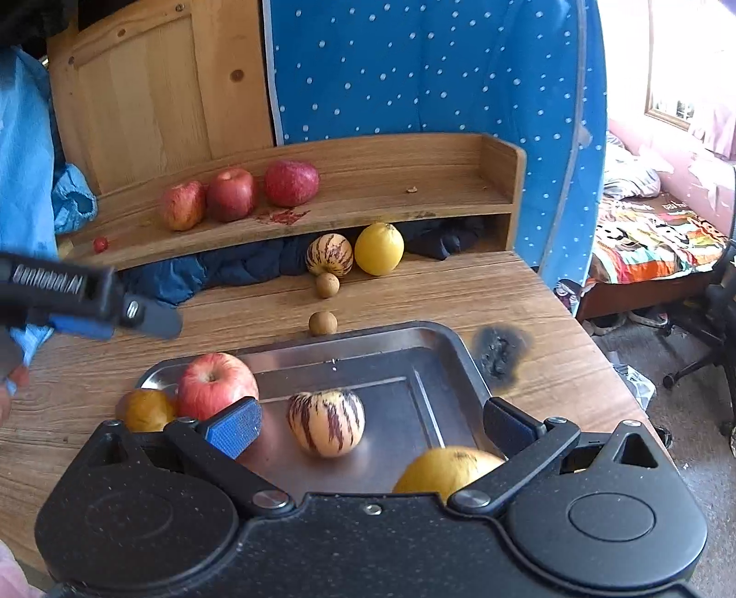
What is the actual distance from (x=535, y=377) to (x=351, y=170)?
33.8 cm

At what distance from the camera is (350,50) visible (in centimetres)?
32.5

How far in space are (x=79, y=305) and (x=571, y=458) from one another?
17.6 cm

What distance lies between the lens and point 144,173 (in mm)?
388

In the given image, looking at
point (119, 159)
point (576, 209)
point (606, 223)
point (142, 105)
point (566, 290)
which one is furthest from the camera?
point (606, 223)

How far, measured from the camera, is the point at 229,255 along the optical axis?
0.374 metres

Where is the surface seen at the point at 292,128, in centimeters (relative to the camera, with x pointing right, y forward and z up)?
(-10.3, 39.2, 24.5)

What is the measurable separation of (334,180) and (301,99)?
0.121m

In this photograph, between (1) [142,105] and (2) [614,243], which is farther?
(2) [614,243]

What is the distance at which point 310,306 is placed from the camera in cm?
35.8

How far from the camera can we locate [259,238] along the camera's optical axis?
363mm

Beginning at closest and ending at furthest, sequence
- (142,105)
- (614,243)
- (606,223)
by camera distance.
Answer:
(142,105) < (614,243) < (606,223)

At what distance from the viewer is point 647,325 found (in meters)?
1.276

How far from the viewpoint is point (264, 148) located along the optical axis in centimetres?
40.0

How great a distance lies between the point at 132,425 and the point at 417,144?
0.447 m

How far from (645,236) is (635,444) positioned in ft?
5.124

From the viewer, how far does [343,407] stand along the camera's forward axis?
207 mm

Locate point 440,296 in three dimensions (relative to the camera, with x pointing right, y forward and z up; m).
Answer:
(0.072, 0.357, 0.021)

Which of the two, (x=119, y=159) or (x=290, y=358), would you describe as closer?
(x=290, y=358)

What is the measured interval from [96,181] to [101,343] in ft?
0.845

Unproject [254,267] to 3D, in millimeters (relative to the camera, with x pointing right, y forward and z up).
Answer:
(-139, 390, 58)

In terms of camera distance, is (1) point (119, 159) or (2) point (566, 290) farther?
(2) point (566, 290)

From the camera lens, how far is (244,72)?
329 mm
